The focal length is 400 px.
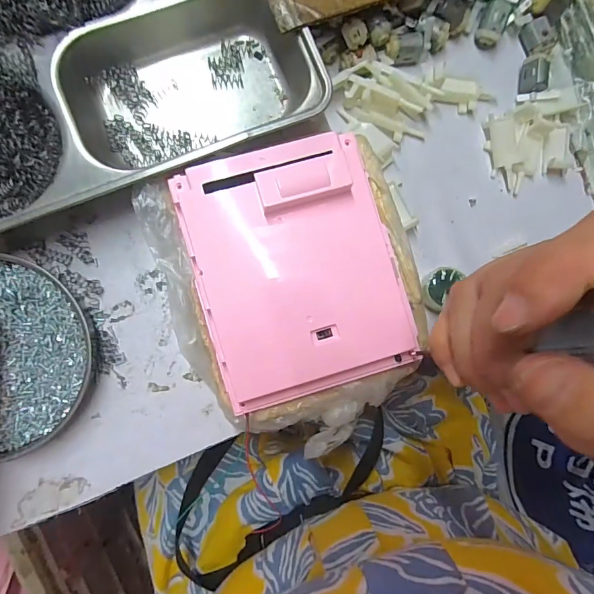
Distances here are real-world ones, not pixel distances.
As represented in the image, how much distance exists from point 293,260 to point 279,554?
20.1 cm

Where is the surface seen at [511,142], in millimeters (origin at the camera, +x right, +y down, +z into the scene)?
(171, -123, 318)

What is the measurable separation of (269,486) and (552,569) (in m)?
0.203

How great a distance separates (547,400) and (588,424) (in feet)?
0.041

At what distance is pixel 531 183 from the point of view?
0.327 m

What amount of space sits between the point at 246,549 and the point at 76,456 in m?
0.153

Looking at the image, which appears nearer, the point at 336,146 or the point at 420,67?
the point at 336,146

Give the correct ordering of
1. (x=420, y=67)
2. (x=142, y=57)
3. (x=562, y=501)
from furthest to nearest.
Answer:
1. (x=562, y=501)
2. (x=420, y=67)
3. (x=142, y=57)

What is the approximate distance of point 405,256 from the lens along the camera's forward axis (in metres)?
0.273

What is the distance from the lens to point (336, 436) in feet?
0.898

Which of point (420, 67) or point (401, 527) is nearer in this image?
point (401, 527)

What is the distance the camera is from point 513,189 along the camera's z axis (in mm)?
325

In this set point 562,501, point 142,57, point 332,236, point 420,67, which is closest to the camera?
point 332,236

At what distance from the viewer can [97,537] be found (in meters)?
0.700

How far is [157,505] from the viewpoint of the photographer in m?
0.361

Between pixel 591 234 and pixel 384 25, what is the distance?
260 millimetres

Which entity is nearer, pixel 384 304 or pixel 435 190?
pixel 384 304

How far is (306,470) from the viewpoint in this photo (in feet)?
1.085

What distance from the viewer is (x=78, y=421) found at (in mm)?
287

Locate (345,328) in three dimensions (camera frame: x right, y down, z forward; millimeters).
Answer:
(31, 20, 254)

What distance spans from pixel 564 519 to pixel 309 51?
2.215 ft

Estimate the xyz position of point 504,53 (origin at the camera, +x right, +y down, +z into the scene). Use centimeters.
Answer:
(17.2, -20.2, 33.0)

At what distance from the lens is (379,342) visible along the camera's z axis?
0.834 feet
